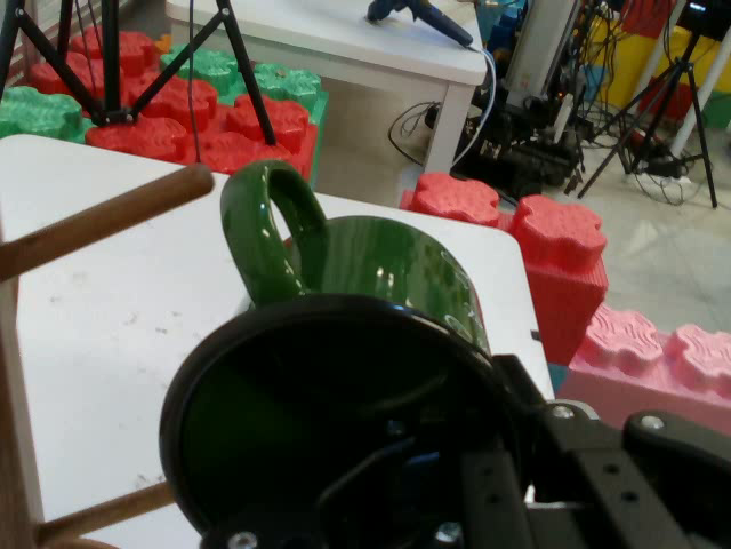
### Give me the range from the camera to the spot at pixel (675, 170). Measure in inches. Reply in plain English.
The spot at pixel (675, 170) has a depth from the camera of 98.1in.

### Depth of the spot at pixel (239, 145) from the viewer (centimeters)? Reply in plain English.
Measured from the camera, the spot at pixel (239, 145) is 99.6cm away.

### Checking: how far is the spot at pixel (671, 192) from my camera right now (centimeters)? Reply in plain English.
The estimated depth of the spot at pixel (671, 192) from the camera is 252.1cm.

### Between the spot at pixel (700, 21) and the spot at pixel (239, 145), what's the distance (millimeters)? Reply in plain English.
The spot at pixel (239, 145) lies at a distance from the spot at pixel (700, 21) of about 2061mm.

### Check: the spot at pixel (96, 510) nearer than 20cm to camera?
No.

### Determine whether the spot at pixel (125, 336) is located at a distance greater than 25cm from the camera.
Yes.

